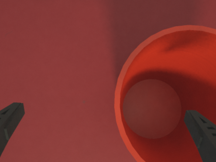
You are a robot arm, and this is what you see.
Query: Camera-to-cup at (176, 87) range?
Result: The estimated depth of the cup at (176, 87) from the camera is 21.1 centimeters.
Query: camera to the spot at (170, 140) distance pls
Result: The spot at (170, 140) sits 19.3 centimeters from the camera.
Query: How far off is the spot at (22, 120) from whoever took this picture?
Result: The camera sees the spot at (22, 120) at a depth of 20.6 centimeters.
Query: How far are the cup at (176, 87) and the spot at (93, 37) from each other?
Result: distance from the cup at (176, 87) to the spot at (93, 37) is roughly 9.7 centimeters
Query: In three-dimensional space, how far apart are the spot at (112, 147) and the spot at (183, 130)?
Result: From the spot at (112, 147) to the spot at (183, 130) it is 6.7 centimeters.
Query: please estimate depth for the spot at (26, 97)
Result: The camera depth at the spot at (26, 97) is 21.0 centimeters.
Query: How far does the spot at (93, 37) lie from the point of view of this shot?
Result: Seen from the camera, the spot at (93, 37) lies at a depth of 22.3 centimeters.
